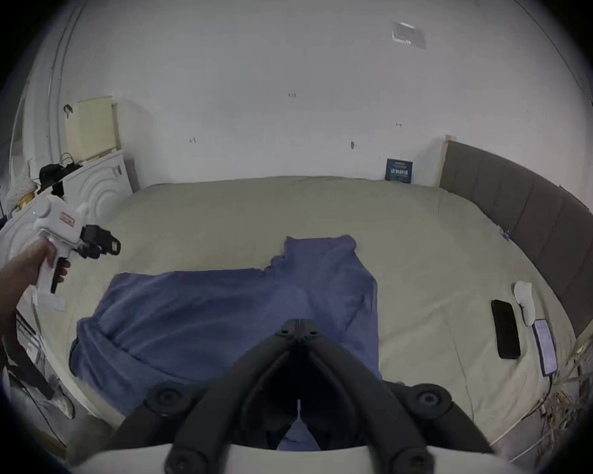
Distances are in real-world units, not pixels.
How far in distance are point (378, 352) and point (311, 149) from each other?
3.314 ft

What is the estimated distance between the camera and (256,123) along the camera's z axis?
92.5cm

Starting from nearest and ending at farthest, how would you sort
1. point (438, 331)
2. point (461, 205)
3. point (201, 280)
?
point (438, 331), point (201, 280), point (461, 205)

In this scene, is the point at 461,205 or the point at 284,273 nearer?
the point at 284,273

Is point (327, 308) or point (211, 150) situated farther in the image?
point (211, 150)

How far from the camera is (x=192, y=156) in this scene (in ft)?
3.411

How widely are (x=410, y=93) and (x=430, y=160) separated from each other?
43.2 centimetres

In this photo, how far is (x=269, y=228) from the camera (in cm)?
52.7

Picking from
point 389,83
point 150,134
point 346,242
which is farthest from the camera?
point 150,134

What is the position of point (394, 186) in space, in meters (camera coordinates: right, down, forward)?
(0.510, -0.269, 0.882)

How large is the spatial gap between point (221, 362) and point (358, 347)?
0.661 feet

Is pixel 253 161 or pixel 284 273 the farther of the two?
pixel 253 161

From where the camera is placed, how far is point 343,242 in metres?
0.434

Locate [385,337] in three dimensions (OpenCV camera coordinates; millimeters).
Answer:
(141, 160, 252)

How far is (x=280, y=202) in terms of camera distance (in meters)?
0.692

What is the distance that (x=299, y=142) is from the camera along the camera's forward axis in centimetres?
97.3

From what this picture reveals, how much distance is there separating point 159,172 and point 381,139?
1.501 m

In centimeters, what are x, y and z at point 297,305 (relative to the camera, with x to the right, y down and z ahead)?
(0.1, 11.8, 30.9)

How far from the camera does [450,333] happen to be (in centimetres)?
23.1

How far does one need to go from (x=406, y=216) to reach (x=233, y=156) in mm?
974

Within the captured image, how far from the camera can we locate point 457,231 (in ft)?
1.560

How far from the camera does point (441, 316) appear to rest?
263mm

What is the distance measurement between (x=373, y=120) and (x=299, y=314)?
3.455ft
